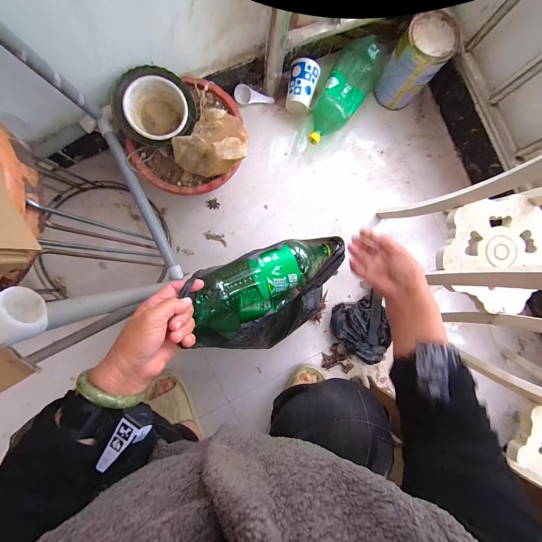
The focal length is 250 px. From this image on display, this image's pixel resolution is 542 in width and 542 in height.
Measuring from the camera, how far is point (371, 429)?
336 mm

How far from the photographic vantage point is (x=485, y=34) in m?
0.556

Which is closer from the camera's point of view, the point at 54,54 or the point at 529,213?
the point at 54,54

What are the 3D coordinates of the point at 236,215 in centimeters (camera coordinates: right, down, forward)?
(-9.9, -15.8, 71.1)

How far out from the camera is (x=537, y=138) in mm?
546

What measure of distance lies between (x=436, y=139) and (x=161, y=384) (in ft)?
3.477

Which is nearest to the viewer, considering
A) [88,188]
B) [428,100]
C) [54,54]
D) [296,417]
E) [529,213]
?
[296,417]

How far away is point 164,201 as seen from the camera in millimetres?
697

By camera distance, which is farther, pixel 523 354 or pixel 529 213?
pixel 523 354

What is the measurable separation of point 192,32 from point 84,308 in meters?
0.603

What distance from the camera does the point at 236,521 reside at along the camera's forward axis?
5.44 inches

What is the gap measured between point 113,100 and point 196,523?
684 millimetres

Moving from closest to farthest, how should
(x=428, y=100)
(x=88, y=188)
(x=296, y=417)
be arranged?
(x=296, y=417) → (x=88, y=188) → (x=428, y=100)

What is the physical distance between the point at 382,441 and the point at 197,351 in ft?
1.670

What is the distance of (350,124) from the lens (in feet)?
2.416

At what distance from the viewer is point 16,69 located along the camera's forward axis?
1.604ft

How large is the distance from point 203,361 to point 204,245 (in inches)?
12.94

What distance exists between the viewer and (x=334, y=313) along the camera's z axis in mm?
715

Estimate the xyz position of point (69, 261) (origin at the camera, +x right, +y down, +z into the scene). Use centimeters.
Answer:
(-54.0, -2.6, 66.9)

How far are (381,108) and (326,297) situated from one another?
1.912ft

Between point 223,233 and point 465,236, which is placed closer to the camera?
point 465,236

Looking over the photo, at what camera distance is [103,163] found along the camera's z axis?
0.702 m

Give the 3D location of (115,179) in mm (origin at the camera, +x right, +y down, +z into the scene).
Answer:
(-458, -269, 737)
